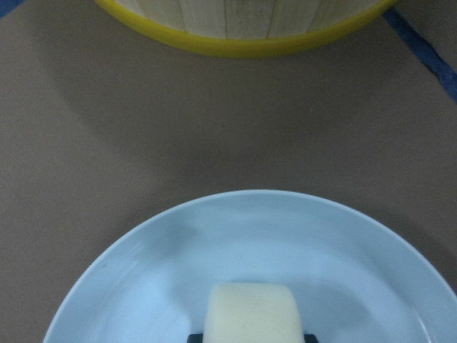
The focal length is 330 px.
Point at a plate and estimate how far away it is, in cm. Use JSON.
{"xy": [362, 286], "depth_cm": 14.6}
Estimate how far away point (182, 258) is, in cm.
14.7
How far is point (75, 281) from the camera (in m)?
0.154
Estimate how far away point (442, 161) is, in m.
0.155
